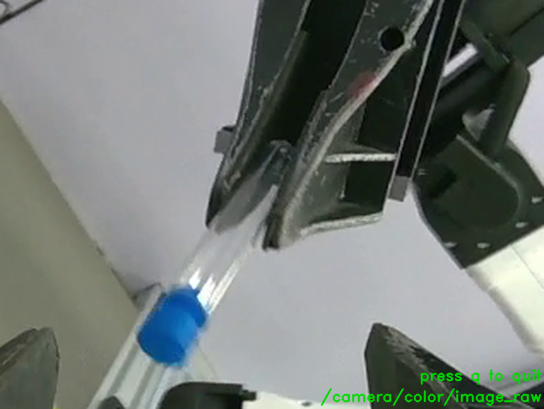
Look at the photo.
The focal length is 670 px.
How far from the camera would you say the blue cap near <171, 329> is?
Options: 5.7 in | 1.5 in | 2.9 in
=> 5.7 in
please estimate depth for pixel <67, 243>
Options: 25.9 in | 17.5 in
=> 25.9 in
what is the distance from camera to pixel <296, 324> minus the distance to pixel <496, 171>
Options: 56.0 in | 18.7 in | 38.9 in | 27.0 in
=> 18.7 in
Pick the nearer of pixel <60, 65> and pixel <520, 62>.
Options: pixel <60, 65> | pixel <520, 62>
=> pixel <520, 62>
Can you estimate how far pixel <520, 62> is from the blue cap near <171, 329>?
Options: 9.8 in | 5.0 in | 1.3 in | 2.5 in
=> 9.8 in
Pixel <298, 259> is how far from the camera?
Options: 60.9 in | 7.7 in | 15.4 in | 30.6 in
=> 30.6 in
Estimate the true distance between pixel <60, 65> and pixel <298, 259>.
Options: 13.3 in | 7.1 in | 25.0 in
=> 13.3 in
